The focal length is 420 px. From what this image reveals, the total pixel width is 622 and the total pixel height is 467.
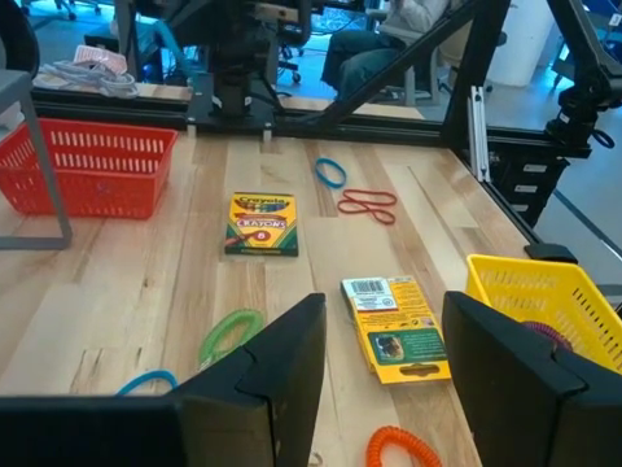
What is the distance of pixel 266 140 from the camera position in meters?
0.629

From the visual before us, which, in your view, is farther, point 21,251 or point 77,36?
point 77,36

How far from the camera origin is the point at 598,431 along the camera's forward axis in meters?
0.047

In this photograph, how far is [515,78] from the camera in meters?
3.730

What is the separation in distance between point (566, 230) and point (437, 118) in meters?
1.888

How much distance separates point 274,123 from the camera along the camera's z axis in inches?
25.01

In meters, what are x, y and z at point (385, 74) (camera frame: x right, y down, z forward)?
(0.112, -0.238, 0.623)

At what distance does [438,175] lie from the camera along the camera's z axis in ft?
1.992

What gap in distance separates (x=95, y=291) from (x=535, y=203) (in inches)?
29.10

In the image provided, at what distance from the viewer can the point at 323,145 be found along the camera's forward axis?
25.42 inches

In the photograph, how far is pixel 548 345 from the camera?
0.070 m

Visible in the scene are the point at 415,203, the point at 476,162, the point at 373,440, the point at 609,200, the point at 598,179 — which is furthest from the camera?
the point at 598,179

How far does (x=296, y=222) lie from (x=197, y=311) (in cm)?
14.8

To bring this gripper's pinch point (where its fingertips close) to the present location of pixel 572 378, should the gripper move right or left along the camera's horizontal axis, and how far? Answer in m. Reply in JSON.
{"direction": "right", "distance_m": 0.018}

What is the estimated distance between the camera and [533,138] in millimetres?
727

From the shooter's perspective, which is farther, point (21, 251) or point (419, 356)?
point (21, 251)

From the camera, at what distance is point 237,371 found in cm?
6.5

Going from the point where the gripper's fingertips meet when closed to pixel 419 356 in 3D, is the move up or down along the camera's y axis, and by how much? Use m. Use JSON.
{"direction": "down", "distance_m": 0.076}

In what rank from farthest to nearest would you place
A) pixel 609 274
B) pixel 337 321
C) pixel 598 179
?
pixel 598 179
pixel 609 274
pixel 337 321

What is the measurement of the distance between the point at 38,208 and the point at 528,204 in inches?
29.82

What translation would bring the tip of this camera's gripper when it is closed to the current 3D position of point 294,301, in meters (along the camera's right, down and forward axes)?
(-0.034, 0.040, 0.267)

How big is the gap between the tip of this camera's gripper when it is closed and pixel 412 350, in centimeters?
23.7

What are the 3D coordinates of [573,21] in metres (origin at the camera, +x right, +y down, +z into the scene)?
(0.438, -0.355, 0.660)

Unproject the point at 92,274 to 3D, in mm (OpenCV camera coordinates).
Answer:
(-187, 35, 379)

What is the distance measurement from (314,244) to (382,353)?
156mm

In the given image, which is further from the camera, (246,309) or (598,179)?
(598,179)

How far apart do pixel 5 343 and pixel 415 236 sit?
37.9cm
